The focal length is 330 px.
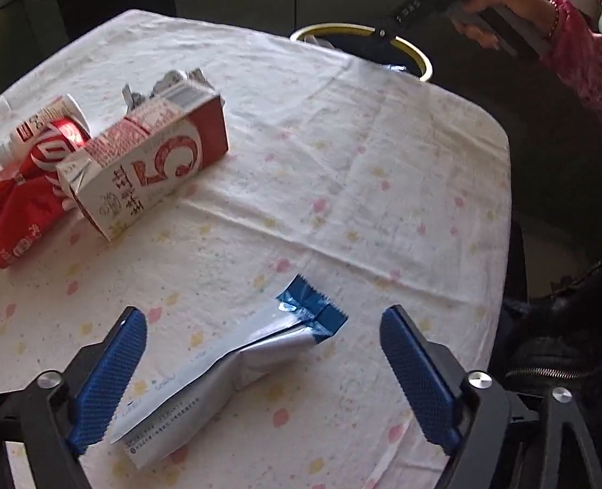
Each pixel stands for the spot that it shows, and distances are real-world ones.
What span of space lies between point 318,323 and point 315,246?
0.06 m

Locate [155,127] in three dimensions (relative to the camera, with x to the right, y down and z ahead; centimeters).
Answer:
(-8.4, -6.9, 17.2)

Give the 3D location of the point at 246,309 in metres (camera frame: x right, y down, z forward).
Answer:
(-0.029, 0.035, 0.175)

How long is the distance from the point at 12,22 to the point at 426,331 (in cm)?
175.2

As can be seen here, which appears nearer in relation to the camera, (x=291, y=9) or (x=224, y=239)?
(x=224, y=239)

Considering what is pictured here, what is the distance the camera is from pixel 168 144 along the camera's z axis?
18.4 cm

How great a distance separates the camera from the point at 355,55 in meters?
0.53

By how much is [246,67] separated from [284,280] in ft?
0.80

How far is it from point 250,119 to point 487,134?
23.2 cm

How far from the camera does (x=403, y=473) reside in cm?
13.3

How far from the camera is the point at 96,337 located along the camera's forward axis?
154 millimetres

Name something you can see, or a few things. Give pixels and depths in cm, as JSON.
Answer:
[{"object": "small white bottle", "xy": [42, 119], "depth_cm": 19.1}, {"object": "crushed red can", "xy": [14, 205], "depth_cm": 14.3}, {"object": "bin", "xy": [415, 57], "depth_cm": 47.2}, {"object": "white flowered cloth", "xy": [315, 173], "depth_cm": 23.1}]

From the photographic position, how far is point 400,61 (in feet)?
1.65

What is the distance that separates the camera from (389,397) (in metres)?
0.15

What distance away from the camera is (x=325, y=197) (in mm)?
220

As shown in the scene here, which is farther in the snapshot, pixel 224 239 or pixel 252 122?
pixel 252 122

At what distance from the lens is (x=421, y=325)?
0.579 ft

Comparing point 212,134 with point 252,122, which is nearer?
point 212,134
